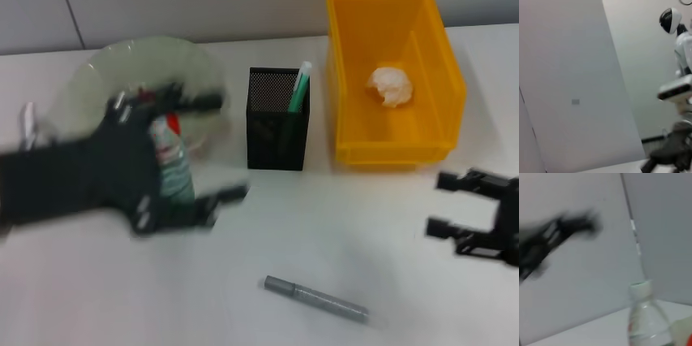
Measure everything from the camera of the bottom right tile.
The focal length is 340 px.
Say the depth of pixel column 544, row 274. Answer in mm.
about 937 millimetres
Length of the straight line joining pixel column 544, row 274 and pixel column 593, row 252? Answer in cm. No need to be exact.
about 15 centimetres
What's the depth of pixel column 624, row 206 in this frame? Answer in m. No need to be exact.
about 1.02 metres
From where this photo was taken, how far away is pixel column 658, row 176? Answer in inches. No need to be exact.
about 34 inches
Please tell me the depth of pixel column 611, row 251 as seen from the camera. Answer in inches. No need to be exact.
about 40 inches
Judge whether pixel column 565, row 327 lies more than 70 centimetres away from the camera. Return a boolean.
true
